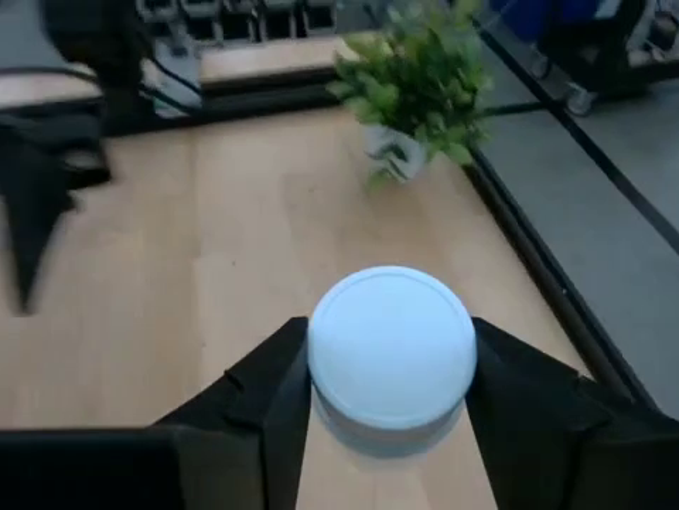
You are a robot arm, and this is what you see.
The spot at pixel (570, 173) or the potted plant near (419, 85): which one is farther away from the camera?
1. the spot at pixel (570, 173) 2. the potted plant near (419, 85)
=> 1. the spot at pixel (570, 173)
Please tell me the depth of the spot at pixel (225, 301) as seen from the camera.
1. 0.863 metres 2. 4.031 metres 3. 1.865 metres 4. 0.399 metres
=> 4. 0.399 metres
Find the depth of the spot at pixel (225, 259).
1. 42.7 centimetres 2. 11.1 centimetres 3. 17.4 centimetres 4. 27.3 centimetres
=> 1. 42.7 centimetres
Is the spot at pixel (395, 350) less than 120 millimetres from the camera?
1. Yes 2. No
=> 1. Yes
